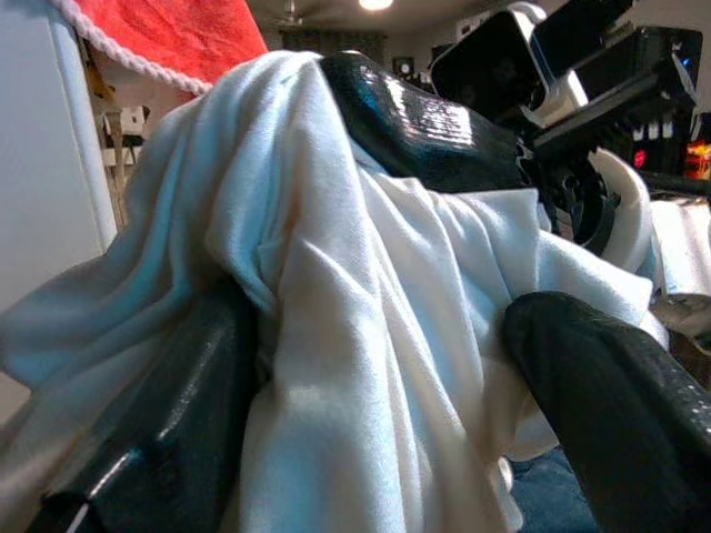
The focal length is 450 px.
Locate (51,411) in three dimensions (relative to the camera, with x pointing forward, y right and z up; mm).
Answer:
(84, -57, -27)

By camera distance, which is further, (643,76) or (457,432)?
(643,76)

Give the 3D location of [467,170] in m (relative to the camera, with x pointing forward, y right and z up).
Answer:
(0.113, 0.027, 0.024)

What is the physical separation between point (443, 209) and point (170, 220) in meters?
0.056

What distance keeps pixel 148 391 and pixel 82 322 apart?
4.6 cm

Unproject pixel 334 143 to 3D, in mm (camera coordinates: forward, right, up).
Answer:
(87, -5, 23)

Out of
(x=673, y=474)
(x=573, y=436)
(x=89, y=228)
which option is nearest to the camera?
(x=673, y=474)

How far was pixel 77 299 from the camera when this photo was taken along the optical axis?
101 mm

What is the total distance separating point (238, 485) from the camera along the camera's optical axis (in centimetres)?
7.1

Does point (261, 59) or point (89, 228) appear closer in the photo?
point (261, 59)

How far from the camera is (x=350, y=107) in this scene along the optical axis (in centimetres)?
9.7

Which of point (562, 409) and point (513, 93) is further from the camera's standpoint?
point (513, 93)

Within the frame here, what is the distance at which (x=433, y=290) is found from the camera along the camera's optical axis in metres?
0.089

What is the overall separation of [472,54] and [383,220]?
0.335 feet

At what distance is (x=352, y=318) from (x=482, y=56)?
12.6 cm

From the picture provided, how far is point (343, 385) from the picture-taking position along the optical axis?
0.220 feet

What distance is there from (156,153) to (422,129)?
60mm

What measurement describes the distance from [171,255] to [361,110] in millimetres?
50

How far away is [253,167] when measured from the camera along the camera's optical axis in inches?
3.31

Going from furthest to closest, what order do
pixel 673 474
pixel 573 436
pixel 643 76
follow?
pixel 643 76
pixel 573 436
pixel 673 474

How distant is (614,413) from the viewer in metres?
0.065

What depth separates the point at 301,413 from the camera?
0.066 m

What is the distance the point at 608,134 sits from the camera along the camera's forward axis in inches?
4.88
